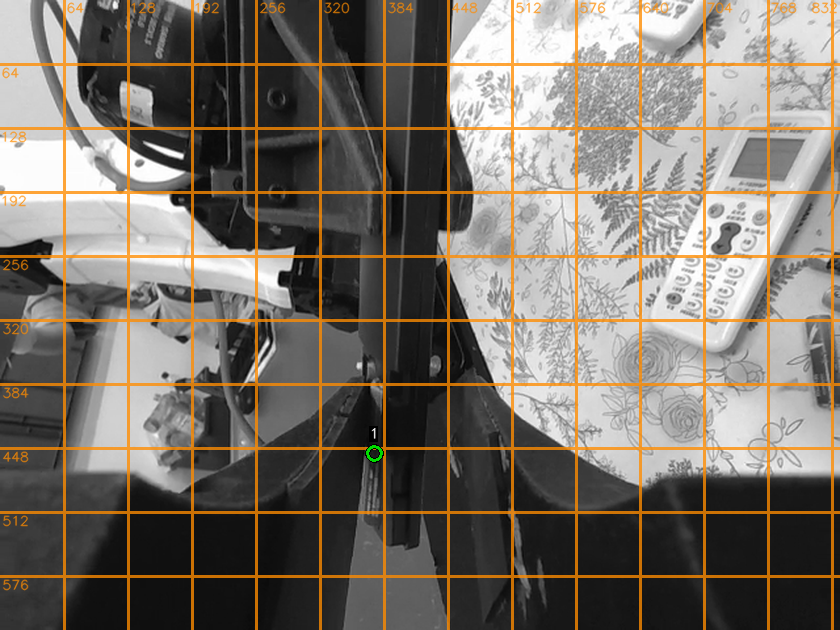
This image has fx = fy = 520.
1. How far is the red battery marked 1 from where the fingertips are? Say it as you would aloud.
one inch
